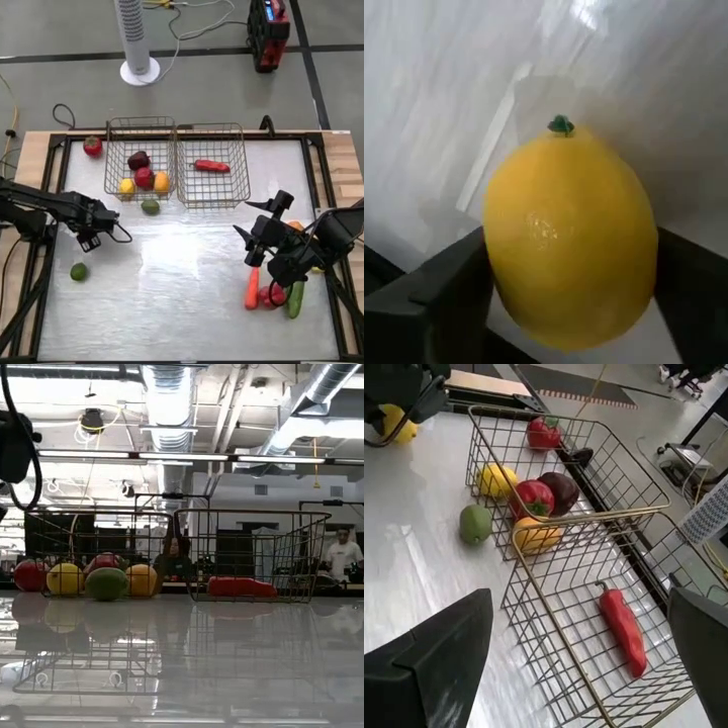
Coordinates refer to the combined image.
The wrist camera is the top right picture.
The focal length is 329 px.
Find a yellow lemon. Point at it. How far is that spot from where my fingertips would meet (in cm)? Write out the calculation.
Where the fingertips would meet: at (570, 242), depth ~ 11.0 cm
Yellow lemon: at (569, 218), depth ~ 7.9 cm
Forward = object depth - fingertip depth = 7.9 - 11.0 = -3.1 cm
Right of the fingertips ~ -0.3 cm
Down from the fingertips ~ -1.1 cm
Distance = sqrt(forward**2 + right**2 + down**2) = sqrt((-3.1)**2 + (-0.3)**2 + (-1.1)**2) = 3.3 cm
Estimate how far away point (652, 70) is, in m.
0.100
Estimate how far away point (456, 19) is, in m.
0.110
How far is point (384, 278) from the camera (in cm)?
16.5
